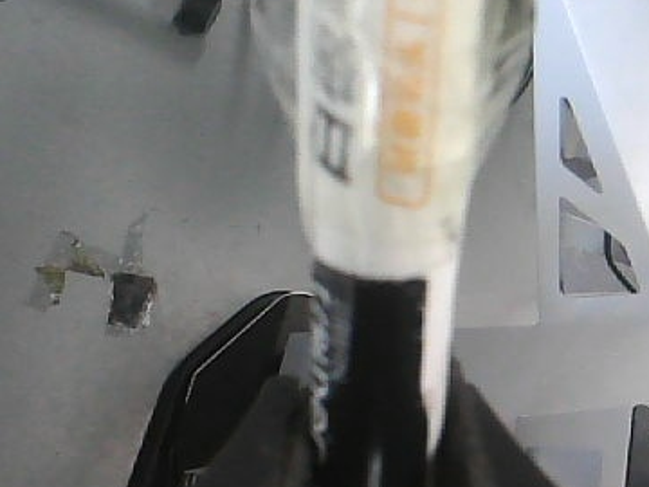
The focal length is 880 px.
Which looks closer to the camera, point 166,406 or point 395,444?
point 395,444

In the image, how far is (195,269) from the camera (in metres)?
1.107

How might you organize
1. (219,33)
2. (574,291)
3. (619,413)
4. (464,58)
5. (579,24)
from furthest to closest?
(219,33)
(574,291)
(579,24)
(619,413)
(464,58)

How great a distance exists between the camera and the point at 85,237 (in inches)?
42.34

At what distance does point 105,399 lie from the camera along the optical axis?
102.2 centimetres

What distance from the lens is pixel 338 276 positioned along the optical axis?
9.5 centimetres

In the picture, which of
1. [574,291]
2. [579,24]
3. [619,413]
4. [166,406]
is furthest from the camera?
[166,406]

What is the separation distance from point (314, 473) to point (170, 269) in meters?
1.005

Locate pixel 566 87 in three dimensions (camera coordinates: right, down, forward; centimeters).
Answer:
(12.9, -8.3, 46.3)

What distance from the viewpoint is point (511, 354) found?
611 millimetres

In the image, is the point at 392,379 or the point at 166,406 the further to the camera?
the point at 166,406

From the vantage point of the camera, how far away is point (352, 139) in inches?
3.42

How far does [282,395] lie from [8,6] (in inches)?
44.62

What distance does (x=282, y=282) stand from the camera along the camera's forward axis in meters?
1.138

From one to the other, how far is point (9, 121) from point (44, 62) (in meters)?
0.093

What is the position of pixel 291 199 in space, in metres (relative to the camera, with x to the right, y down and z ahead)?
(-0.044, -0.059, 1.183)

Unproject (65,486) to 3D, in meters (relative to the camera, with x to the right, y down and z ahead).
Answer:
(-0.279, 0.262, 0.980)

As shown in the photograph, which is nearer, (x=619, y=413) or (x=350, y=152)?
(x=350, y=152)

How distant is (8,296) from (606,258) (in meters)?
0.720

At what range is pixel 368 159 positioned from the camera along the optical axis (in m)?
0.087

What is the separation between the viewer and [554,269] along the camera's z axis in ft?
1.836

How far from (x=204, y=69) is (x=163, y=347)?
1.261ft
